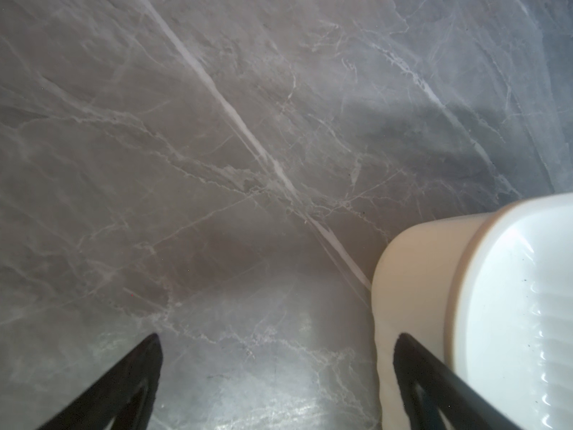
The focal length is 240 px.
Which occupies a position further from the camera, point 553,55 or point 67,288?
point 553,55

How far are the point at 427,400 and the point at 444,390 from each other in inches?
0.66

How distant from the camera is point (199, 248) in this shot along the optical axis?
123 millimetres

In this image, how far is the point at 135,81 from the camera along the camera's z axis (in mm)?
118

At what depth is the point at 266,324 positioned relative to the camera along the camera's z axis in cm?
13.2

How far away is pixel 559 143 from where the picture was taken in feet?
0.680

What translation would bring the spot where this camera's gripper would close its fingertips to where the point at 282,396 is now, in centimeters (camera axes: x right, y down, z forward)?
(0.1, 4.3, 3.8)

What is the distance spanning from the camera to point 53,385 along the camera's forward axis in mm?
105

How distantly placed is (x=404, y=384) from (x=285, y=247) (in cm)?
7.6

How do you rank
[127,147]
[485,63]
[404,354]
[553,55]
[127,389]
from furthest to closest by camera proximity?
[553,55], [485,63], [127,147], [404,354], [127,389]

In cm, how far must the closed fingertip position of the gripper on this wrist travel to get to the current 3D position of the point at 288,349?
4.5

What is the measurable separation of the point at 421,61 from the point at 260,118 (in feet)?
0.407

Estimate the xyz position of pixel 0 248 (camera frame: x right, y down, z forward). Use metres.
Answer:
(-0.124, 0.014, 0.101)

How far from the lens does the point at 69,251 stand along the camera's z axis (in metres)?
0.108

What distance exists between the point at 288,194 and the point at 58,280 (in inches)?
4.53

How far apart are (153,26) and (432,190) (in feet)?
0.620

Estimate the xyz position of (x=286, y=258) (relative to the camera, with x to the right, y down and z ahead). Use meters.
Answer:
(0.000, 0.023, 0.136)

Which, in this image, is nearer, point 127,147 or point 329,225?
point 127,147

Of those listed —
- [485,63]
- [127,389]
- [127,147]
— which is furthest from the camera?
[485,63]

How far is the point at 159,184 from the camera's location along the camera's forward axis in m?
0.119

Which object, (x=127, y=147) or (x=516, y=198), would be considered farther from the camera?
(x=516, y=198)

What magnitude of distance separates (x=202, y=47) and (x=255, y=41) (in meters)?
0.030

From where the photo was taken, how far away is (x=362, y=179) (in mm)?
152

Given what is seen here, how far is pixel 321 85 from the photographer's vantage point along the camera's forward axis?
0.480 ft

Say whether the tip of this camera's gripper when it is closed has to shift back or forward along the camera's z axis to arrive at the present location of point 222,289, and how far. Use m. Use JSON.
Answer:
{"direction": "forward", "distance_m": 0.031}

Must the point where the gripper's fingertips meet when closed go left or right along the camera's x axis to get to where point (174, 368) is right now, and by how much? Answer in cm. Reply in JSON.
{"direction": "left", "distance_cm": 5.2}

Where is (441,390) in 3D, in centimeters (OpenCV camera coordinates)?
(4.6, 4.9, 7.4)
